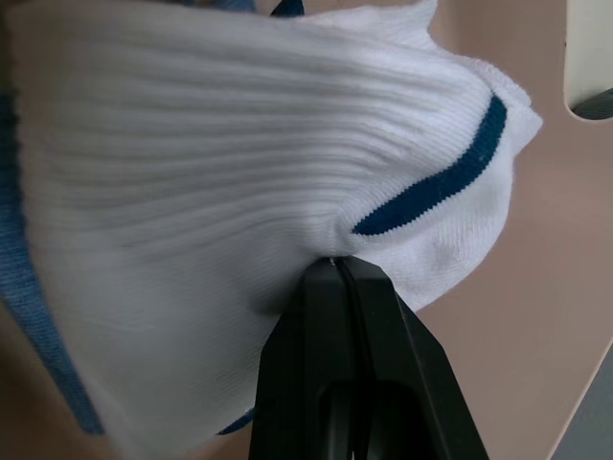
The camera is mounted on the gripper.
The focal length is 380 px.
**is the blue sock at <21, 298> further away than 4 inches from cam
True or false?**
false

**Let me know the depth of point <394, 266>. Give it in inches.**
3.6 inches

**What's the z-distance of point <354, 150> from the camera? Give it in inches.**
2.6 inches

